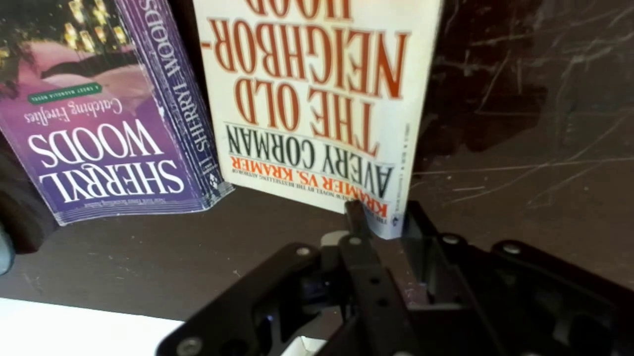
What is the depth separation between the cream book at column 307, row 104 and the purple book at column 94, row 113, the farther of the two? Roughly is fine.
0.03 metres.

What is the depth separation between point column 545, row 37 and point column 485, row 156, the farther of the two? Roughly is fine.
0.03 metres.

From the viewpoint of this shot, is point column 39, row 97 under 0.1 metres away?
No.

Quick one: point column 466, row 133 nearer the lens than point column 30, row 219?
Yes.

